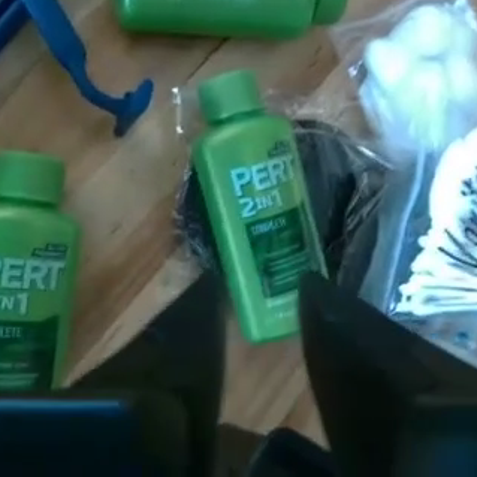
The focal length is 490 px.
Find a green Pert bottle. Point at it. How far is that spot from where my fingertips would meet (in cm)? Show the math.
Where the fingertips would meet: pixel (262, 296), depth ~ 11.0 cm
Green Pert bottle: pixel (245, 156), depth ~ 17.4 cm
Ahead = object depth - fingertip depth = 17.4 - 11.0 = 6.4 cm
Right of the fingertips ~ 0.0 cm
Down from the fingertips ~ -3.9 cm
Total distance = sqrt(ahead**2 + right**2 + down**2) = sqrt(6.4**2 + 0.0**2 + (-3.9)**2) = 7.5 cm
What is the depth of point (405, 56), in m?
0.233
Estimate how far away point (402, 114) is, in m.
0.227
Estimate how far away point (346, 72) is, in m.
0.231
